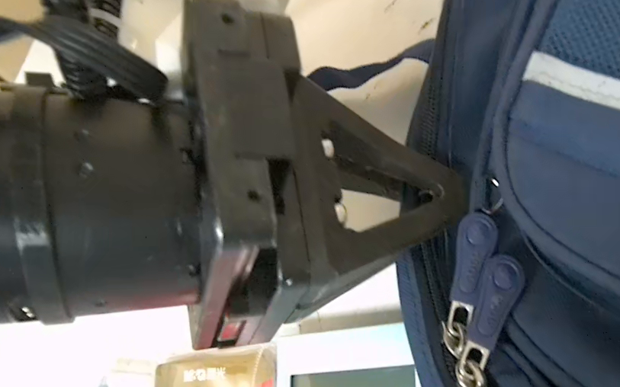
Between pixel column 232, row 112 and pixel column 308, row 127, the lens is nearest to pixel column 232, row 112.
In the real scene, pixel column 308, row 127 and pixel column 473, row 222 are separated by 6.0 cm, point to point.
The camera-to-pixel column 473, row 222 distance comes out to 16.4 cm.
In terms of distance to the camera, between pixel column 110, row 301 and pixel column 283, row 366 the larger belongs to pixel column 283, row 366.
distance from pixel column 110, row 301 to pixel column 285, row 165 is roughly 6.1 cm
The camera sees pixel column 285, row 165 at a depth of 16.2 cm.
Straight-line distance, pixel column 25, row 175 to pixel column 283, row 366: 12.4 cm.
